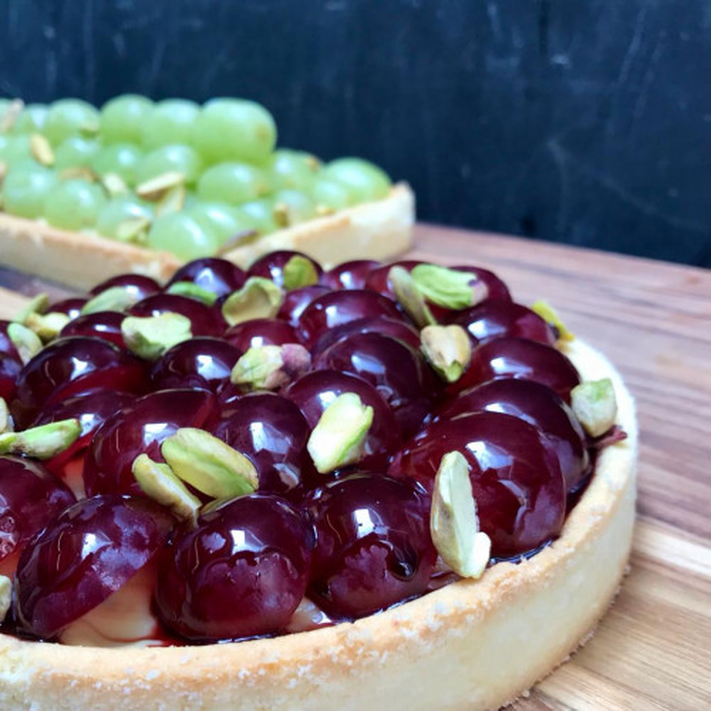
The direct distance between the pistachio piece at (457, 519) and the green grape at (233, 131) works out to 22.7 centimeters.
The breadth of the green grape at (233, 131) is about 1.7 centimeters.
Between the green grape at (233, 131) and the glazed grape at (495, 475), the one that comes first in depth is the glazed grape.
From the lens, the pistachio piece at (457, 519) is about 17.9 centimeters away.
